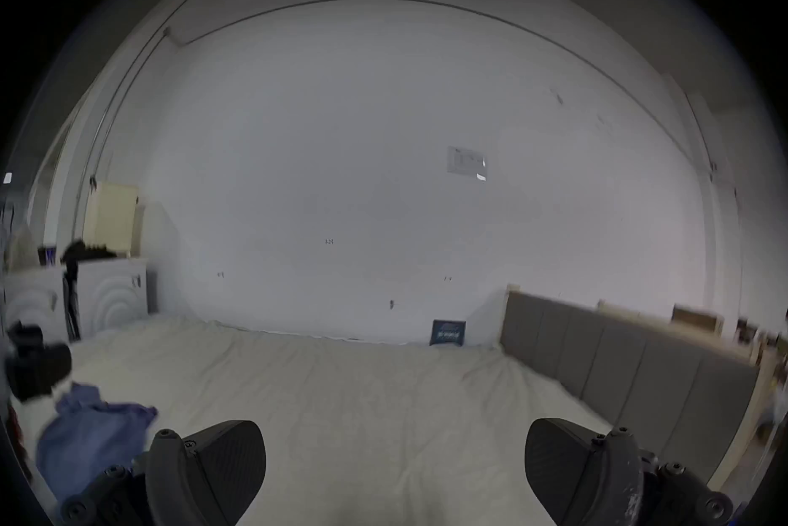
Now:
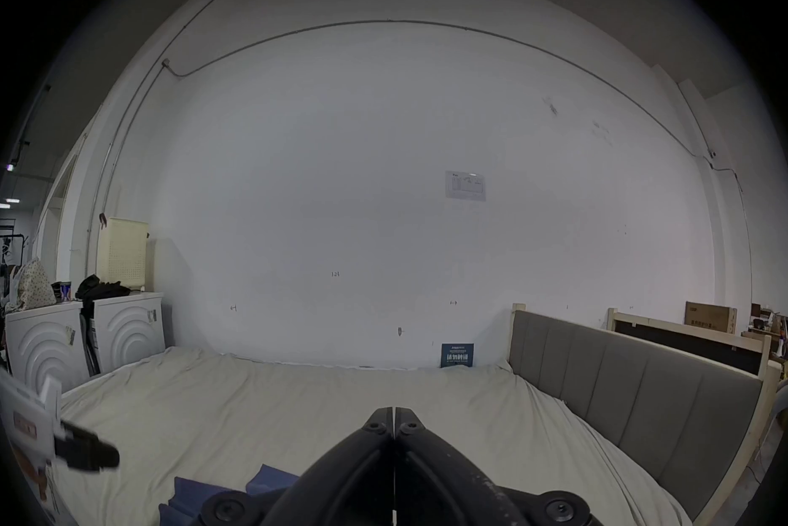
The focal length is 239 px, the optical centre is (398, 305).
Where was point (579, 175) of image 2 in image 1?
[580, 168]
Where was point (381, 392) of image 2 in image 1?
[371, 365]
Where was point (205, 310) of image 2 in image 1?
[191, 276]
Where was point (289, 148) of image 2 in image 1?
[291, 114]
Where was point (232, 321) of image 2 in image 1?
[218, 288]
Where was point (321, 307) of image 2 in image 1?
[312, 275]
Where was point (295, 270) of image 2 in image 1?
[287, 236]
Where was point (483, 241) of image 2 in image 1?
[481, 220]
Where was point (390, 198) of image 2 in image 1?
[390, 169]
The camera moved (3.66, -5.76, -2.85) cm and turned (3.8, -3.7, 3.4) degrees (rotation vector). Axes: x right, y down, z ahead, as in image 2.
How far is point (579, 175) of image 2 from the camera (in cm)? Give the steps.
In image 1: (580, 168)
Lens distortion: too large to triangulate
Estimated depth ≈ 115.3 cm
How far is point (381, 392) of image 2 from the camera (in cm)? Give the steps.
In image 1: (371, 365)
Lens distortion: small
Corrected for the turn = (371, 365) rotated by (-3.8, 3.7, -3.4) degrees = (390, 383)
Parallax in x = 390 - 381 = 9 px, too small to triangulate
Estimated depth ≈ 87.4 cm
